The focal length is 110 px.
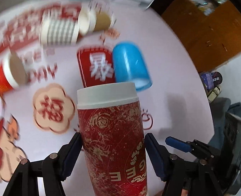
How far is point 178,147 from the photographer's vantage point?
0.172m

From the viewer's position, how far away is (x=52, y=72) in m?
0.185

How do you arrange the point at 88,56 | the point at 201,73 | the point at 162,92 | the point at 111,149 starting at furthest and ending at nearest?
the point at 201,73 → the point at 162,92 → the point at 88,56 → the point at 111,149

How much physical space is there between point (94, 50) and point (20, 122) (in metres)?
0.222

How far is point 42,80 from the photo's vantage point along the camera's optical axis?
171mm

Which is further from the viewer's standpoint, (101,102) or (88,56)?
(88,56)

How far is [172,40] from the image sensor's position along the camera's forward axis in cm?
43.6

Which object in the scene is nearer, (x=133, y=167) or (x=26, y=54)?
(x=133, y=167)

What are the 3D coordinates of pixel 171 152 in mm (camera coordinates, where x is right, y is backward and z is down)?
(133, -229, 133)

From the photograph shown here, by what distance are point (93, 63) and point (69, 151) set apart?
19.3cm

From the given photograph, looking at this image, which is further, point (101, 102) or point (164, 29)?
point (164, 29)

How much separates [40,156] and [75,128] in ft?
0.278

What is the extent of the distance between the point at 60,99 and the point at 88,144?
0.121 meters

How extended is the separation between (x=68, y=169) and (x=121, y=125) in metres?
0.059

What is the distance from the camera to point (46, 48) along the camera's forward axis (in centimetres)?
19.5

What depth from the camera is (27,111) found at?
14.3 cm

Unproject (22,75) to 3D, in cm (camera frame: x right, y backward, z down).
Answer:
(-19.6, -15.1, -5.2)

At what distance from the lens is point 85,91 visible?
9.6cm

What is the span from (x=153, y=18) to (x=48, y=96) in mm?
606

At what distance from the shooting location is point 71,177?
136 mm

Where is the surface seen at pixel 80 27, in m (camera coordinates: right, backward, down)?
(-0.101, -0.231, -0.189)

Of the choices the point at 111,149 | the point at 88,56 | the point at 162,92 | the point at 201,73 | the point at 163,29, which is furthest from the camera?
the point at 201,73

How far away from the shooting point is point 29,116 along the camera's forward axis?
0.143 m
